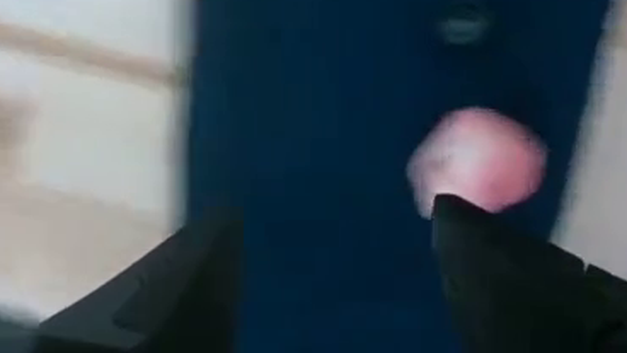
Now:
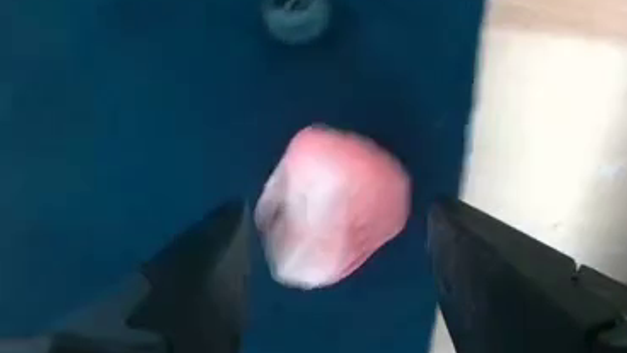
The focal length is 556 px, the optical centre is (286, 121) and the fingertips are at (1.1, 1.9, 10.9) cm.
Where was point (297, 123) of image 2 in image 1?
[454, 107]
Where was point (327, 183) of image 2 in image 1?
[476, 148]
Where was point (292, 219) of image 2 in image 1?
[446, 171]
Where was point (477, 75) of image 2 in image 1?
[600, 84]
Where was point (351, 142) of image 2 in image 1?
[498, 123]
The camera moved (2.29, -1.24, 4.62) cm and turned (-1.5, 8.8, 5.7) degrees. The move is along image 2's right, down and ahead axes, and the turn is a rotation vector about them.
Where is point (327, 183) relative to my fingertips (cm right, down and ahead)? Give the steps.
In image 1: (476, 148)
Lens distortion: small
Without the rotation = (476, 148) rotated by (1.5, -8.8, -5.7) degrees = (386, 119)
Shift in y = 119 - 183 = -64 px
Pixels from centre = 119 - 121 = -2 px
Depth = (focal length * move down - pixels from centre * move ahead) / shift = (556 * (-1.24) - (-2) * 4.62) / (-64) = (-689.44 - (-9.24)) / (-64) = -680.2 / (-64) = 10.6 cm
Right of the camera = (x - centre x) * depth / focal length = (327 - 286) * 10.6 / 556 = 0.8 cm
Down from the camera = (y - centre y) * depth / focal length = (183 - 121) * 10.6 / 556 = 1.2 cm
From the fingertips = (right, down, depth) - fingertips = (0.8, 1.2, 10.6) - (1.1, 1.9, 10.9) = (-0.3, -0.7, -0.3) cm
If I closed now, would that point be between the fingertips? yes
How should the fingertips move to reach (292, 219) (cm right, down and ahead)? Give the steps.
In image 1: (446, 171)
Lens distortion: small
Without the rotation = (446, 171) rotated by (1.5, -8.8, -5.7) degrees = (360, 144)
Shift in y = 144 - 219 = -75 px
Pixels from centre = 144 - 121 = 23 px
Depth = (focal length * move down - pixels from centre * move ahead) / shift = (556 * (-1.24) - 23 * 4.62) / (-75) = (-689.44 - 106.26) / (-75) = -795.7 / (-75) = 10.6 cm
Right of the camera = (x - centre x) * depth / focal length = (292 - 286) * 10.6 / 556 = 0.1 cm
Down from the camera = (y - centre y) * depth / focal length = (219 - 121) * 10.6 / 556 = 1.9 cm
From the fingertips = (right, down, depth) - fingertips = (0.1, 1.9, 10.6) - (1.1, 1.9, 10.9) = (-1.0, 0.0, -0.3) cm
If I closed now, would that point be between the fingertips? yes
